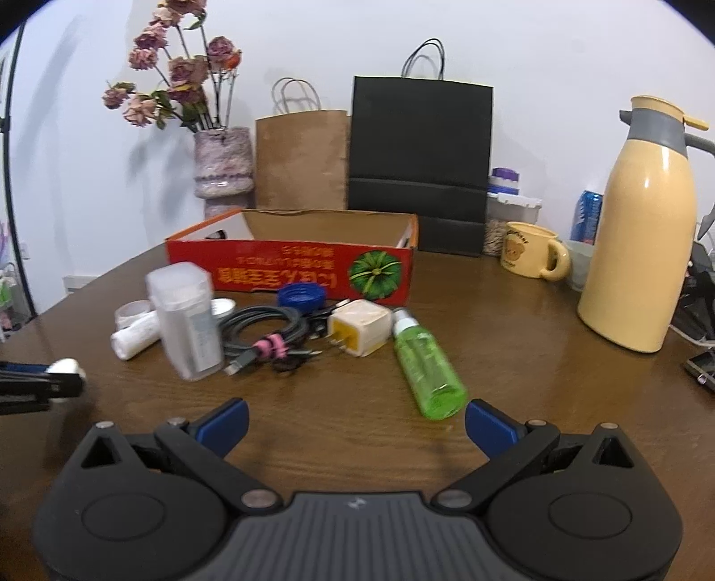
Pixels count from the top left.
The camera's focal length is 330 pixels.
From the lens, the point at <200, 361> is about 24.8 centimetres away.
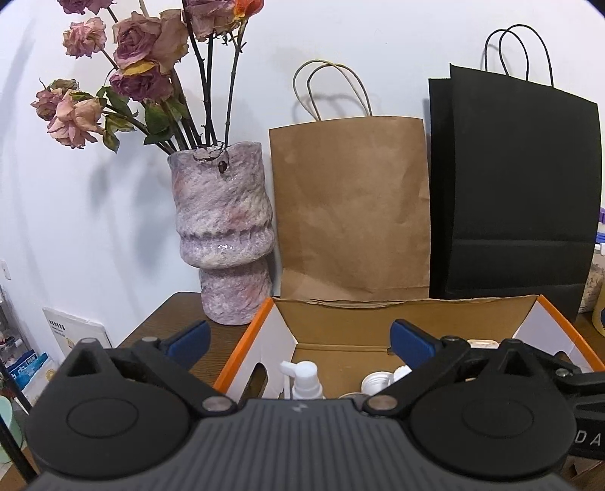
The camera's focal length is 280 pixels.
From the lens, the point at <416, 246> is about 33.7 centimetres away.
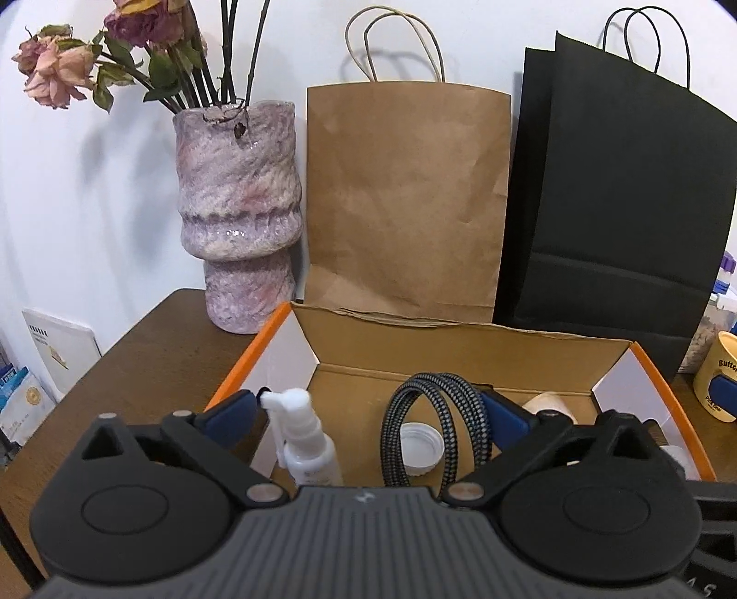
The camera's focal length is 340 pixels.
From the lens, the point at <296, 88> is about 33.0 centimetres away.
